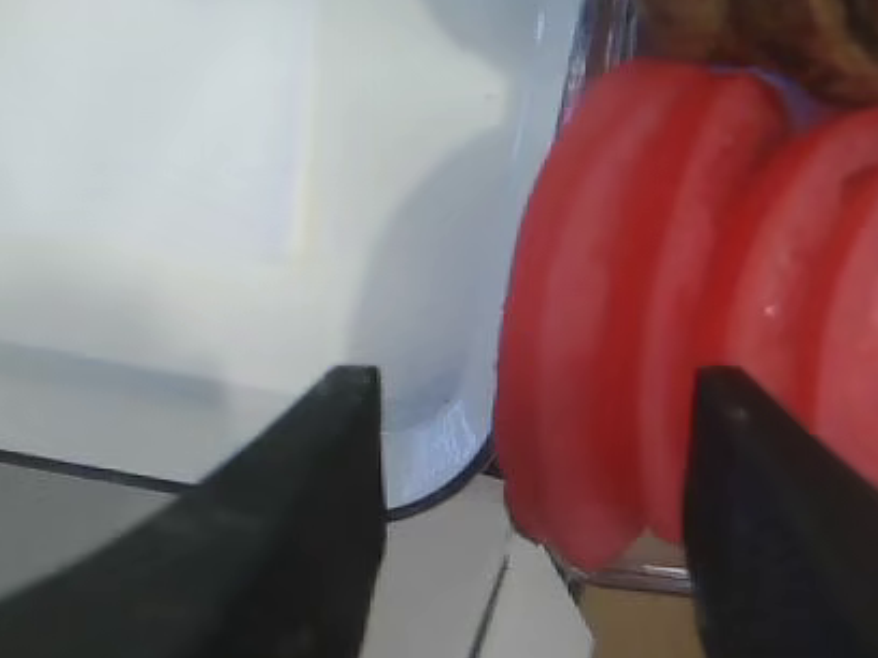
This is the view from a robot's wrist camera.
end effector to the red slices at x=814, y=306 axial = 5.7 cm.
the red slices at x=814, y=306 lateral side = Right.
